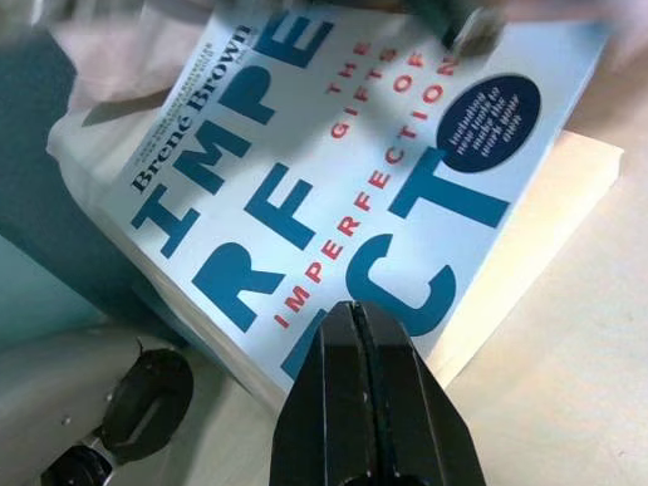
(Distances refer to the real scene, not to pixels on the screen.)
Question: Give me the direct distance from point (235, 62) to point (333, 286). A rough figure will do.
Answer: 5 inches

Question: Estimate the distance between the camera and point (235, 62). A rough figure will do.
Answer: 9 inches

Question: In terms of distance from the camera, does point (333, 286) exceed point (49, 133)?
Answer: no

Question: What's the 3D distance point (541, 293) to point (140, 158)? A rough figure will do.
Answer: 8 inches

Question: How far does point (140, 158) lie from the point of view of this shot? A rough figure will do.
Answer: 10 inches

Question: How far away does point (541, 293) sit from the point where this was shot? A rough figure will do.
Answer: 6 inches

